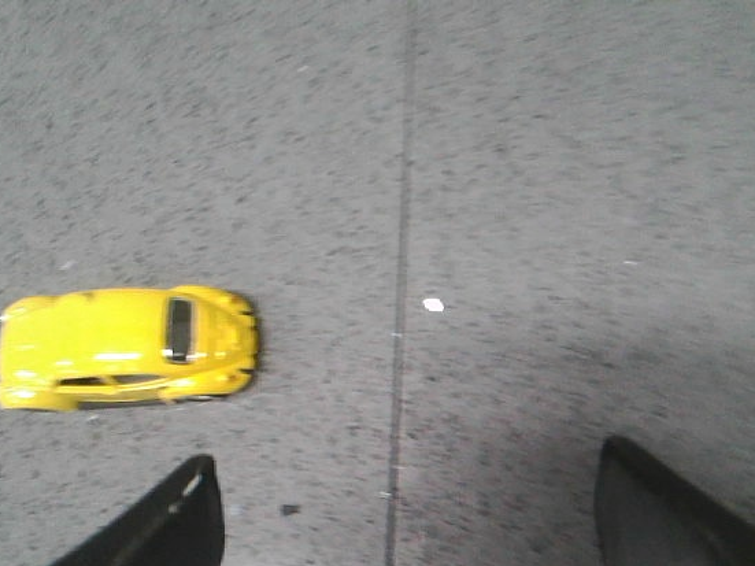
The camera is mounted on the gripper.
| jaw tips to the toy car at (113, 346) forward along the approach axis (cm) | 13.7 |
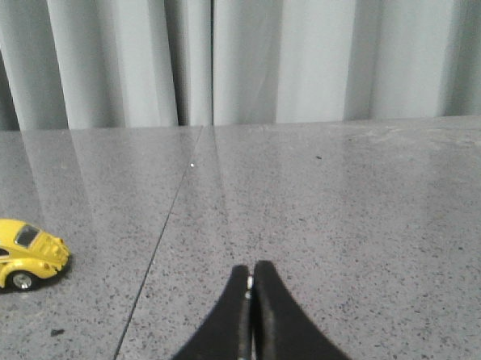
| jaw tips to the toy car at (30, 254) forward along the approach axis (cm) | 14.1 |
